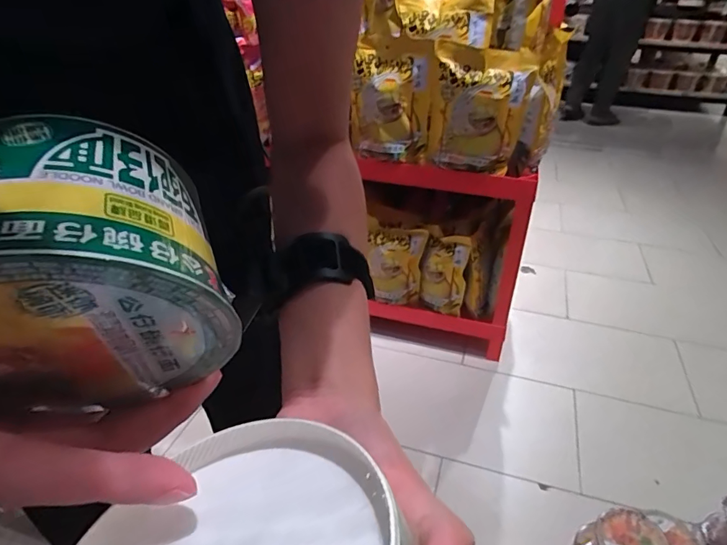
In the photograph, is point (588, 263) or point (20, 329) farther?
point (588, 263)

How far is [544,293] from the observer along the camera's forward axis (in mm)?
1647

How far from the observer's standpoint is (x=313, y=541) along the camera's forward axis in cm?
11.0

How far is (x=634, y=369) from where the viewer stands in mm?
1279

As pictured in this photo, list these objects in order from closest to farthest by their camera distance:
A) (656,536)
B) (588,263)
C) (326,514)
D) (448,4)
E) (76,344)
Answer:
(326,514) < (76,344) < (656,536) < (448,4) < (588,263)

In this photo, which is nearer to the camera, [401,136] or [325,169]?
[325,169]

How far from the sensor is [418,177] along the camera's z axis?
1.085 meters

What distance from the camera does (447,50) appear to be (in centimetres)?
87.7

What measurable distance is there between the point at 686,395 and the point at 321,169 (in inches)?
52.13

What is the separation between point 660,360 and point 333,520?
58.36 inches

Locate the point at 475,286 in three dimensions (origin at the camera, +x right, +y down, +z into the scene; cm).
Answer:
(30.7, 3.7, 118.9)

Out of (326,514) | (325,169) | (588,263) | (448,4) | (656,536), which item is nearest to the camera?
(326,514)

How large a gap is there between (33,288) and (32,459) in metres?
0.042

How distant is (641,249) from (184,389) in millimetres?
1981

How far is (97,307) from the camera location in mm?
127

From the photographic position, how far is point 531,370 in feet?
4.456

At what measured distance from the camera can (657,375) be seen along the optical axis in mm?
1244

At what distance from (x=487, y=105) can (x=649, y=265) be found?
1.204 meters

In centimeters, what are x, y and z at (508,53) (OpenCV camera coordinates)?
(28.9, -43.3, 86.6)

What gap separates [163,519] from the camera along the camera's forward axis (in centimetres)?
12.4

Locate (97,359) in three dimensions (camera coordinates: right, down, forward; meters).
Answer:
(-0.086, 0.028, 0.151)

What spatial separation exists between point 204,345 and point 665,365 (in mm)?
1476

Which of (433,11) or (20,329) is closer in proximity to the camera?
(20,329)
